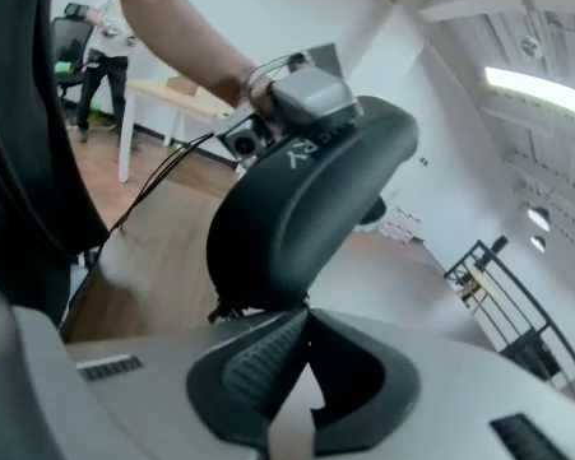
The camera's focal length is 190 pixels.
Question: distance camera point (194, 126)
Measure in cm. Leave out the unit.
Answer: 199.7

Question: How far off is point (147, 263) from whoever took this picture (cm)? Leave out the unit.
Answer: 28.5

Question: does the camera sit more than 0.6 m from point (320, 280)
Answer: no

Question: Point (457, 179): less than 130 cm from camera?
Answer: no

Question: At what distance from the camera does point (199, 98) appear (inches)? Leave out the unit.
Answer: 45.4

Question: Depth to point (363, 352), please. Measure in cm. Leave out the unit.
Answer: 7.8

